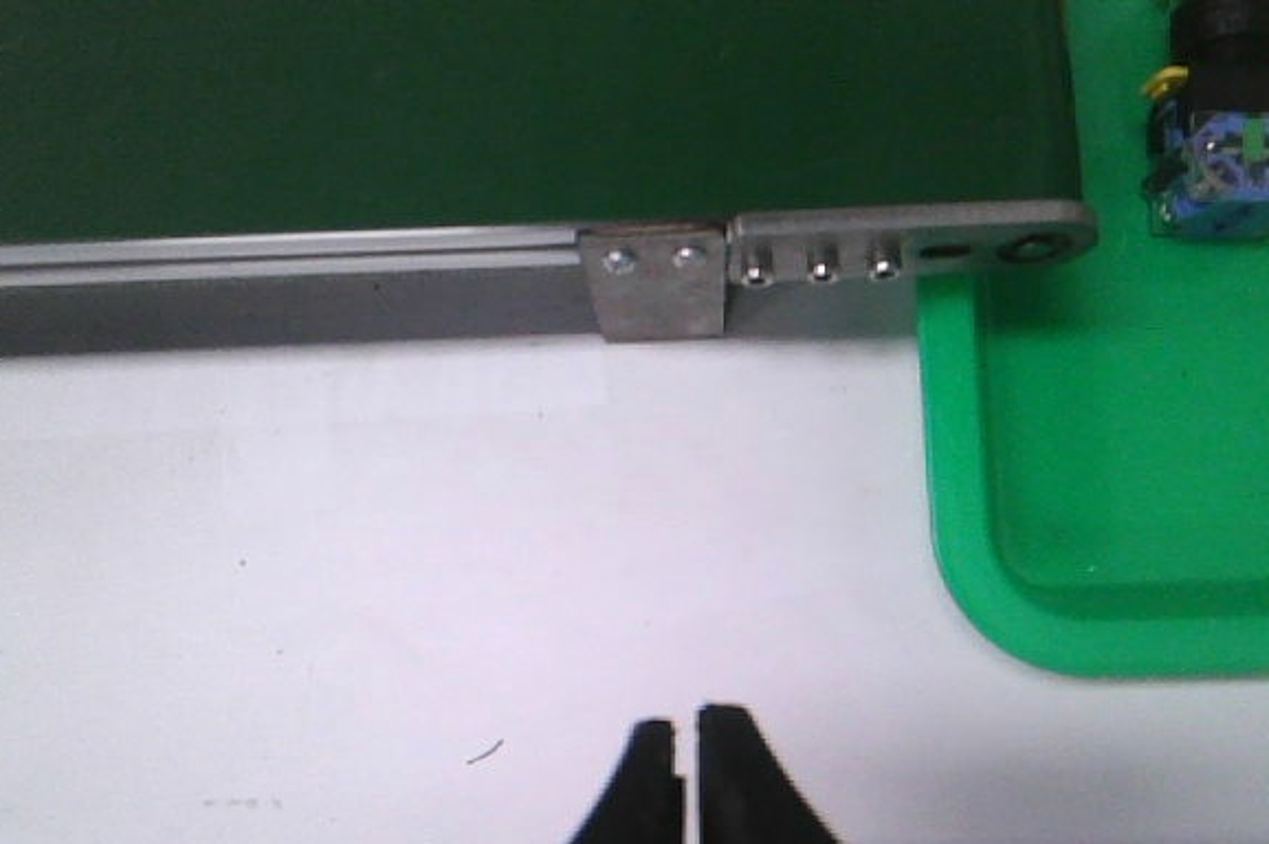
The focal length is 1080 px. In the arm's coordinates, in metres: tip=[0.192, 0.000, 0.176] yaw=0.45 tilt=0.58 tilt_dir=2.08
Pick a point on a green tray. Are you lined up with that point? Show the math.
Green tray: pixel (1160, 416)
Where the gripper would land: (731, 765)
Error right in the image ≈ 0.119 m
Error up in the image ≈ 0.090 m
Image right, in the arm's axes = (cos(yaw), sin(yaw)) = (cos(0.45), sin(0.45)) = (0.900, 0.435)
Image up, in the arm's axes = (-sin(yaw), cos(yaw)) = (-0.435, 0.900)
Move = error right × image right + error up × image up = 0.119 × (0.900, 0.435) + 0.090 × (-0.435, 0.900) = (0.068, 0.133) m
Target = tip + move = (0.192, 0.000) + (0.068, 0.133) = (0.260, 0.133) m
Distance to move = √(0.068² + 0.133²) = 0.149 m
Lined up (within 0.02 m)? 0.149 ≥ 0.02, so no
